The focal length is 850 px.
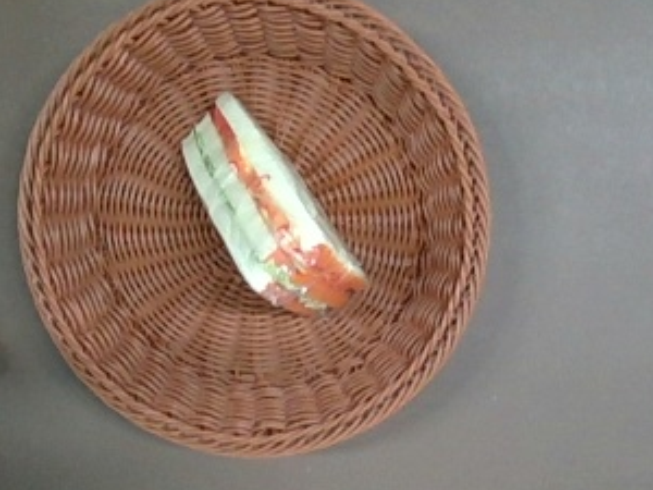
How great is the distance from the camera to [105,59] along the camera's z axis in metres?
0.530

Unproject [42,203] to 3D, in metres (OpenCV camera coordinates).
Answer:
(-0.177, -0.025, 0.537)

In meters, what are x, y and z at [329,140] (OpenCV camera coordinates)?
(0.002, -0.066, 0.565)

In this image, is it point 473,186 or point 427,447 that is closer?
point 473,186

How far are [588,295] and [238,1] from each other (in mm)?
297

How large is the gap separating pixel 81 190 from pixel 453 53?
0.260 meters

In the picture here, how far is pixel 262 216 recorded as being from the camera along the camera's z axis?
1.550 feet

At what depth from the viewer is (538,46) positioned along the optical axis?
575mm

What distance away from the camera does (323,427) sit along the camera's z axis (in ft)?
1.757

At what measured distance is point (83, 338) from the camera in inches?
21.43

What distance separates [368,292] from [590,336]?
6.20 inches

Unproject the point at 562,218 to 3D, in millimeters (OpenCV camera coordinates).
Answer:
(160, -17, 578)

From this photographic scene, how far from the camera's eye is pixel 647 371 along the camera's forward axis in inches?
22.83

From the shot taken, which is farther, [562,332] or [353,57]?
[562,332]

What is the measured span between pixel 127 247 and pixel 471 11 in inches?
10.81

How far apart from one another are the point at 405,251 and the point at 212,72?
0.171m

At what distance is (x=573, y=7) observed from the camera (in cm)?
57.3

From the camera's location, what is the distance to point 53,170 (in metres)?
0.544

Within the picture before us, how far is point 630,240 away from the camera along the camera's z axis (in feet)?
1.894

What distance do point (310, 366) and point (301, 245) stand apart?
0.142 metres
